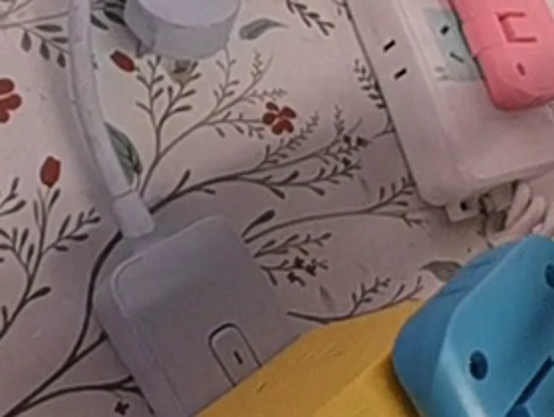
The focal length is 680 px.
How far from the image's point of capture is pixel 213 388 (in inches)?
7.00

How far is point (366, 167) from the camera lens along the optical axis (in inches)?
10.53

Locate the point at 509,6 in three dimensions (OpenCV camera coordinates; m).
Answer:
(0.103, -0.087, 0.277)

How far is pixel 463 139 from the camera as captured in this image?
256 millimetres

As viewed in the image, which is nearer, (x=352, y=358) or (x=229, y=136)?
(x=352, y=358)

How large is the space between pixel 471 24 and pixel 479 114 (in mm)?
39

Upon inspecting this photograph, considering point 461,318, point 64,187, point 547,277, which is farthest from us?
point 64,187

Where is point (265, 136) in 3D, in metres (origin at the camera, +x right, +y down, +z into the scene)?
(-0.004, -0.026, 0.246)

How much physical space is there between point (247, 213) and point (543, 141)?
142 millimetres

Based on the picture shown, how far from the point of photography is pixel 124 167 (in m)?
0.214

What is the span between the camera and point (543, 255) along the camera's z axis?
5.80 inches

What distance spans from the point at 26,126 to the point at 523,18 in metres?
0.212

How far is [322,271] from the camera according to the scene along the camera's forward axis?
0.241 meters

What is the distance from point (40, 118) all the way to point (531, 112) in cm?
20.6

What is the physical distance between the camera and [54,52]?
0.212m

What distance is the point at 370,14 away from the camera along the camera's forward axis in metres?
0.277

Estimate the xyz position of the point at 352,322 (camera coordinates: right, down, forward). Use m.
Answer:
(0.019, 0.029, 0.172)

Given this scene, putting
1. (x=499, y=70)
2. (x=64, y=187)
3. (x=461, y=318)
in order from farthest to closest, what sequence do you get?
1. (x=499, y=70)
2. (x=64, y=187)
3. (x=461, y=318)

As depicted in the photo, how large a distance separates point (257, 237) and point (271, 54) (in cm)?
7.5

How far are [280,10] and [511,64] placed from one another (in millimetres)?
98

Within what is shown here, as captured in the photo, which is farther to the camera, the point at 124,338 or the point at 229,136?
the point at 229,136

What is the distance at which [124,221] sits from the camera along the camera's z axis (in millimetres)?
204
